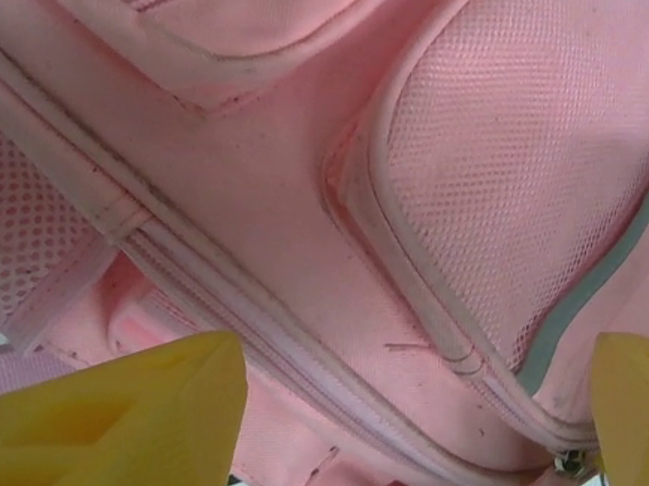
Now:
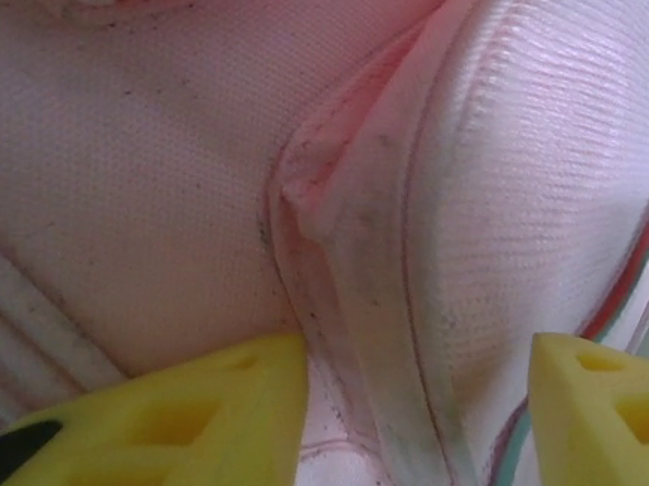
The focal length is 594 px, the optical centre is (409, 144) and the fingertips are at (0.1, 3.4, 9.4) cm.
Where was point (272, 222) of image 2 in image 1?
[331, 201]
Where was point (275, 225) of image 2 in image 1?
[327, 200]
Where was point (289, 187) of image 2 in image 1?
[330, 180]
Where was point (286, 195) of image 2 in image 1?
[330, 184]
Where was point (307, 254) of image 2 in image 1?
[344, 212]
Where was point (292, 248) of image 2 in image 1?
[338, 210]
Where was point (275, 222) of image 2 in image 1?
[327, 198]
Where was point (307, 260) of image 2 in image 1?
[344, 215]
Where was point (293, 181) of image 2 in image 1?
[336, 176]
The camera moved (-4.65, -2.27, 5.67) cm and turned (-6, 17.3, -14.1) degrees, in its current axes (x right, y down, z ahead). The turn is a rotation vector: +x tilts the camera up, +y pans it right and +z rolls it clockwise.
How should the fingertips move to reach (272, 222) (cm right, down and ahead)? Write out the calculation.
Match in image 1: (331, 201)
Lens distortion: small
Corrected for the turn = (331, 201) rotated by (6, -17.3, 14.1) degrees = (132, 95)
Parallax in x = 132 - 272 = -140 px
Pixels from centre = 132 - 409 = -277 px
Depth = (focal length · move right - pixels from centre · move ahead) / parallax = (594 · (-4.65) - (-277) · 5.67) / (-140) = (-2762.1 - (-1570.59)) / (-140) = -1191.51 / (-140) = 8.5 cm
Right of the camera = (x - centre x) · depth / focal length = (272 - 409) · 8.5 / 594 = -2.0 cm
Down from the camera = (y - centre y) · depth / focal length = (222 - 144) · 8.5 / 594 = 1.1 cm
From the fingertips = (right, down, depth) - fingertips = (-2.0, 1.1, 8.5) - (0.1, 3.4, 9.4) = (-2.1, -2.3, -0.9) cm
Between the fingers? no
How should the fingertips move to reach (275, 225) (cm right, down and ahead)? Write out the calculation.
Match in image 1: (327, 200)
Lens distortion: small
Corrected for the turn = (327, 200) rotated by (6, -17.3, 14.1) degrees = (128, 93)
Parallax in x = 128 - 275 = -147 px
Pixels from centre = 128 - 409 = -281 px
Depth = (focal length · move right - pixels from centre · move ahead) / parallax = (594 · (-4.65) - (-281) · 5.67) / (-147) = (-2762.1 - (-1593.27)) / (-147) = -1168.83 / (-147) = 8.0 cm
Right of the camera = (x - centre x) · depth / focal length = (275 - 409) · 8.0 / 594 = -1.8 cm
Down from the camera = (y - centre y) · depth / focal length = (225 - 144) · 8.0 / 594 = 1.1 cm
From the fingertips = (right, down, depth) - fingertips = (-1.8, 1.1, 8.0) - (0.1, 3.4, 9.4) = (-1.9, -2.3, -1.4) cm
Between the fingers? no
